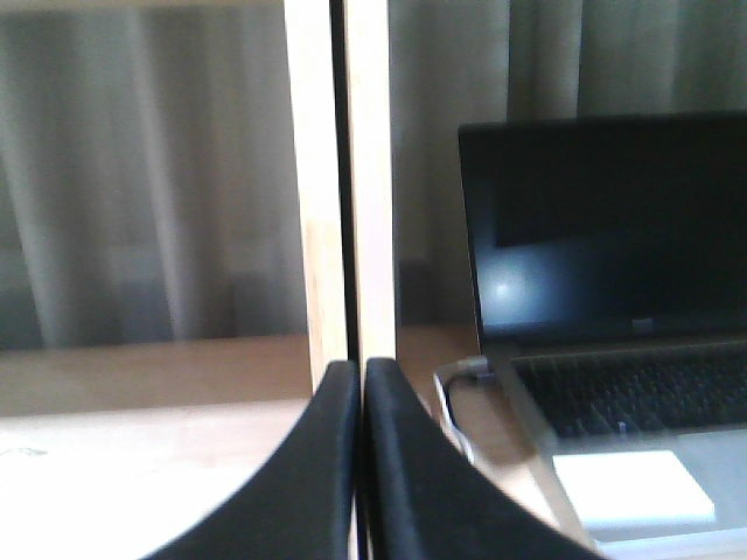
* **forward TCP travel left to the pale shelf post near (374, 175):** 160 mm
